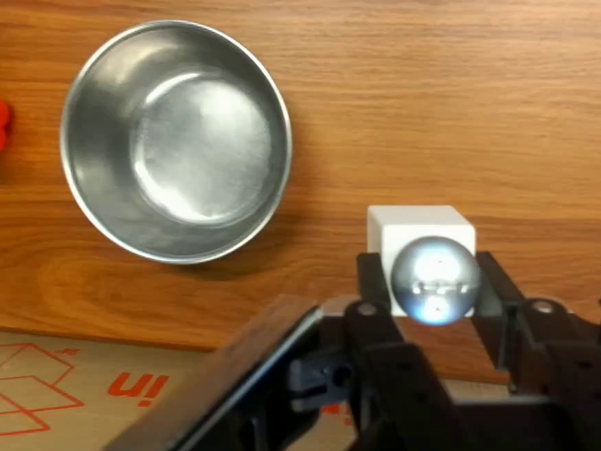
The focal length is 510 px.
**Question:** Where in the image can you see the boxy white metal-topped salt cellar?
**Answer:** [430, 260]

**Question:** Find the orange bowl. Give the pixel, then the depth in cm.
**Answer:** I can't find the orange bowl in this picture.

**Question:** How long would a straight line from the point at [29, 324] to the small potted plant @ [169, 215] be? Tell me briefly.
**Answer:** I can't find the small potted plant in this picture.

